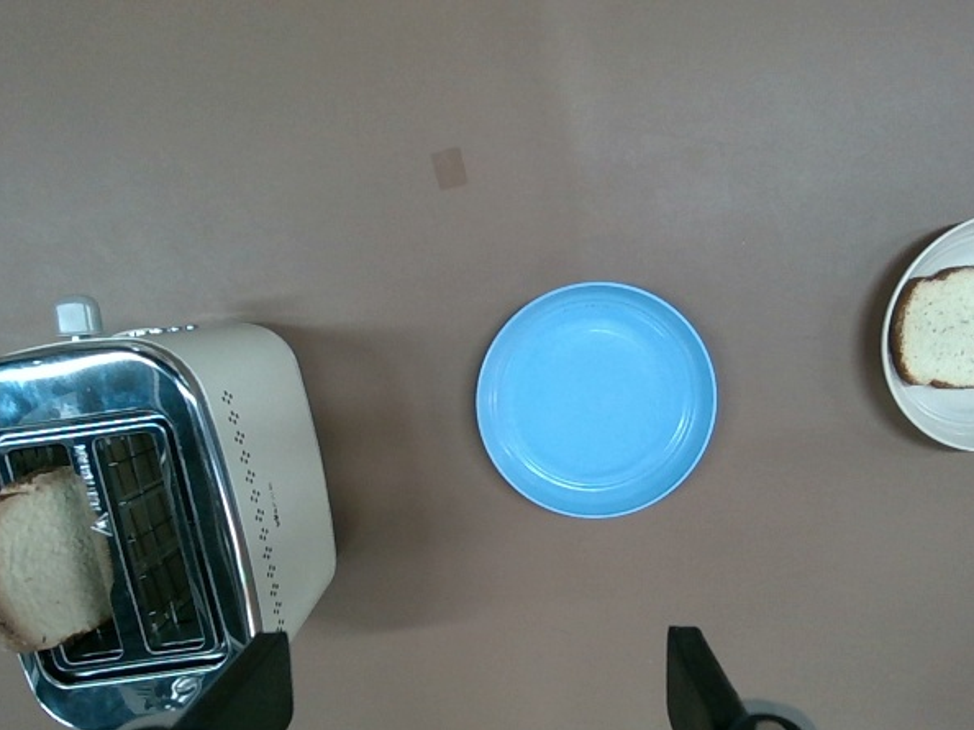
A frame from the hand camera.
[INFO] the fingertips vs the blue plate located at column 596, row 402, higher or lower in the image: lower
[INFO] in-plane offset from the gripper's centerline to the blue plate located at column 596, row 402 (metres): 0.071 right and 0.027 up
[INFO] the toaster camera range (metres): 0.367
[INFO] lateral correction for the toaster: left
